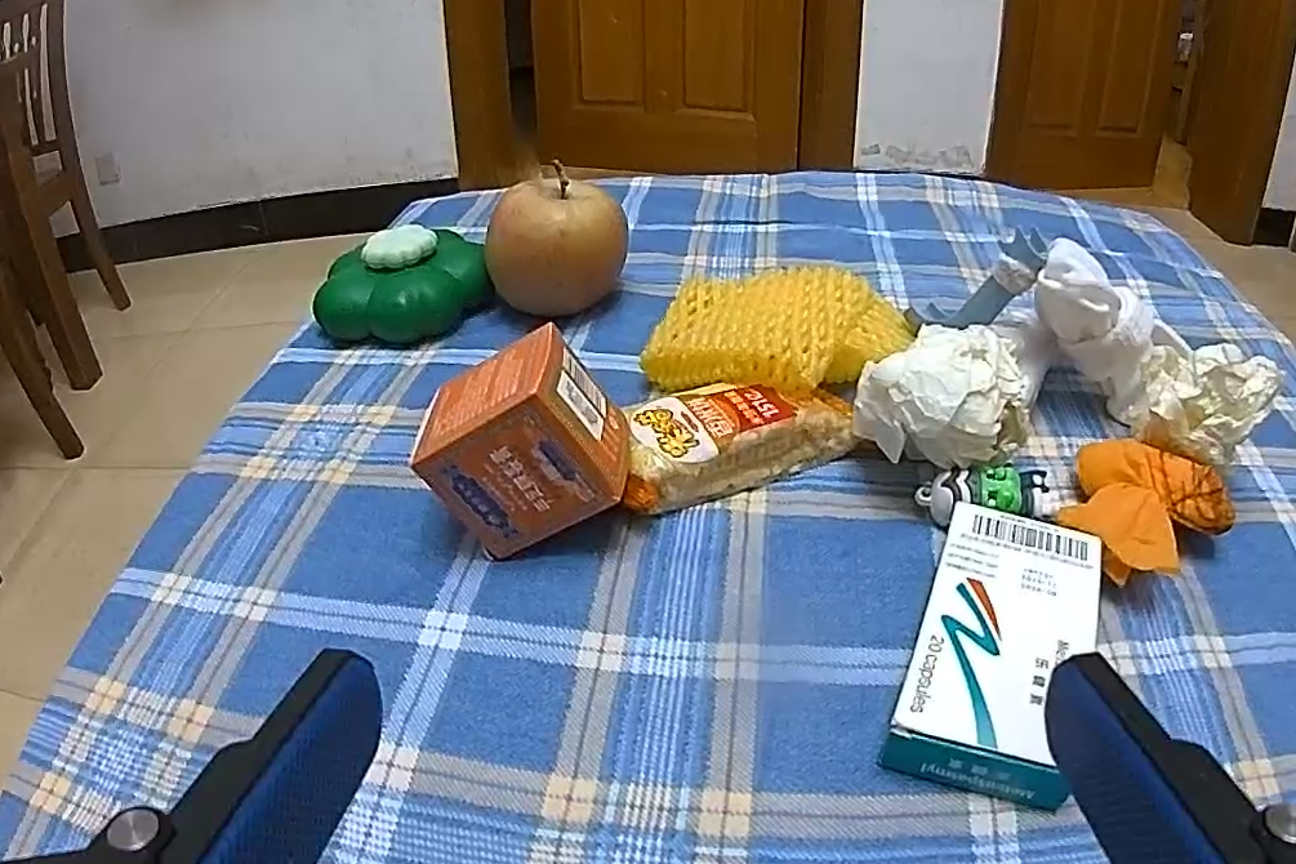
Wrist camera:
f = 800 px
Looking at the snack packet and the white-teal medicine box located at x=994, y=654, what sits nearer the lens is the white-teal medicine box.
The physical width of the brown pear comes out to 0.066 meters.
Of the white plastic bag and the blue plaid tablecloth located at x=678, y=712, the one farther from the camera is the white plastic bag.
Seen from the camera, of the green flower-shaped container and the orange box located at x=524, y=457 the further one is the green flower-shaped container.
